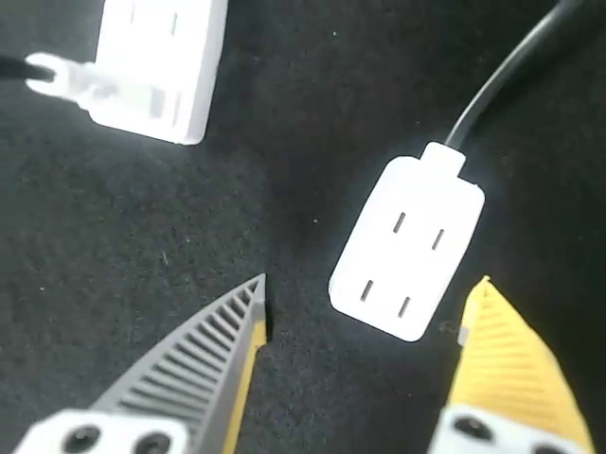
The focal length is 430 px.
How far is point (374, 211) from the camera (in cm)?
12.3
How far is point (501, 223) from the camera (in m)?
0.140
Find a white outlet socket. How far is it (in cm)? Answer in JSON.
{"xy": [407, 248], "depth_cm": 12.1}
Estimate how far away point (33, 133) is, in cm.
14.5
